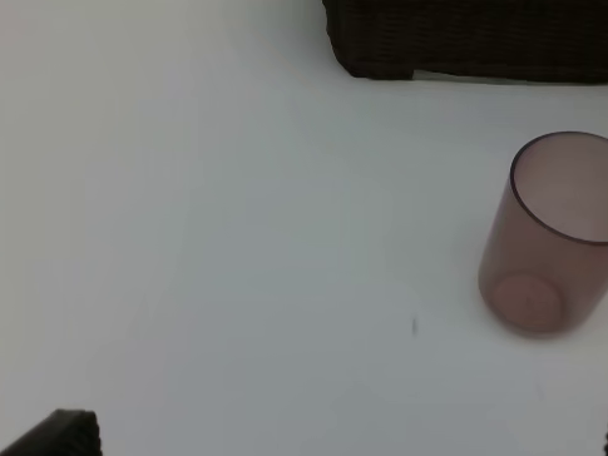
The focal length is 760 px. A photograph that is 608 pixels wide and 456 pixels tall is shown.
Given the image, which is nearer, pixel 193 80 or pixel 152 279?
pixel 152 279

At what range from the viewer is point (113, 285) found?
449 mm

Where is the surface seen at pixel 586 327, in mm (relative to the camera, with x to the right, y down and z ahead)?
(162, 57, 437)

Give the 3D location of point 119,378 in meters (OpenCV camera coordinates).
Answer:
(-0.098, 0.081, 0.411)

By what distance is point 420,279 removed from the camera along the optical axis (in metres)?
0.455

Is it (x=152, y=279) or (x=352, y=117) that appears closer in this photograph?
(x=152, y=279)

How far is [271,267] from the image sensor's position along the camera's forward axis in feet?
1.505

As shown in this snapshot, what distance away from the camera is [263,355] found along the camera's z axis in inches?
16.59

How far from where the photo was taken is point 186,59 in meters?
0.575

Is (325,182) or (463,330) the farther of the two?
(325,182)

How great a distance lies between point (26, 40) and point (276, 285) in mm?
290

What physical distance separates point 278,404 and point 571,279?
0.163 m

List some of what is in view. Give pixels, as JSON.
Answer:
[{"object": "cup", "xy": [572, 233]}]

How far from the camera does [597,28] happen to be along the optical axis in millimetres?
500

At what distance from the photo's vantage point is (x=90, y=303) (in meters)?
0.440

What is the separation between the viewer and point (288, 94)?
55.5 cm

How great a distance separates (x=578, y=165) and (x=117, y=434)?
274 millimetres

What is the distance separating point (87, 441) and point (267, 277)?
1.128ft
